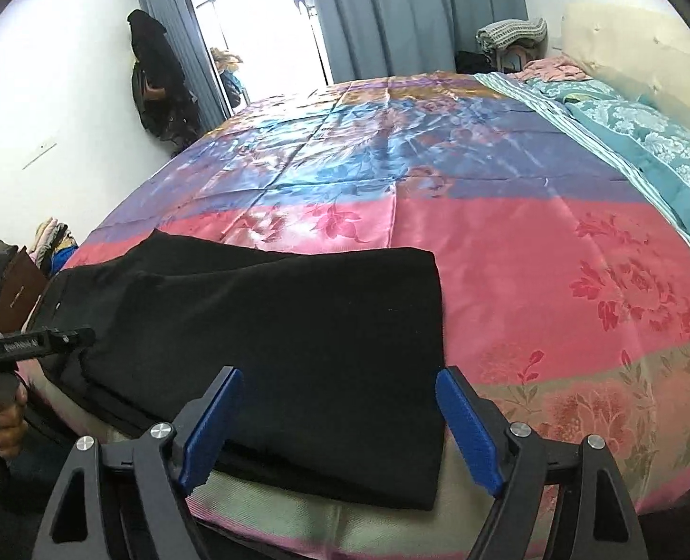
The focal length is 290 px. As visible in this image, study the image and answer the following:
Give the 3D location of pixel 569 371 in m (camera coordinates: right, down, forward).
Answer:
(0.153, 0.060, 0.147)

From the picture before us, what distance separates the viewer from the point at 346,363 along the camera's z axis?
178mm

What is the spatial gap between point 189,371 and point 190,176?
2.055ft

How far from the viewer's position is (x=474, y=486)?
0.381ft

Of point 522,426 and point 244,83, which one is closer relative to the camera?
point 522,426

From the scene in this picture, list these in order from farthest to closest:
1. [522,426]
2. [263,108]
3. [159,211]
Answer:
[263,108] → [159,211] → [522,426]

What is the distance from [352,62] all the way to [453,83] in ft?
4.187

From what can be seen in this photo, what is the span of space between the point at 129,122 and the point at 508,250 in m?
2.753

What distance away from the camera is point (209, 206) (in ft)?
1.523

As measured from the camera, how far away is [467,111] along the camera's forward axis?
652 mm

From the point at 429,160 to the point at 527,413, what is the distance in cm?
40.5

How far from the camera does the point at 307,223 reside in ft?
1.129

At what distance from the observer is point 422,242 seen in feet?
0.907

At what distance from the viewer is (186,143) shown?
2.143 m

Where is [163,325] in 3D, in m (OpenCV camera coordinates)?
(-0.166, 0.041, 0.229)

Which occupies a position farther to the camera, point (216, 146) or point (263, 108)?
point (263, 108)

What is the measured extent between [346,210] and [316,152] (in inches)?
10.39

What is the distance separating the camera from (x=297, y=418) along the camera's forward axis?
0.156 m

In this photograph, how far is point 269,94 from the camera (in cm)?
291.8

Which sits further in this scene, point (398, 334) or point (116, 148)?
point (116, 148)

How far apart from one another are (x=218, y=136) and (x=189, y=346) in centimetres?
103.6

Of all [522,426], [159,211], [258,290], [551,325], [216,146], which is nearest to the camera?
[522,426]

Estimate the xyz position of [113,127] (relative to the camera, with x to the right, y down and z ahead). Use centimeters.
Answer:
(-182.5, -124.6, 152.9)
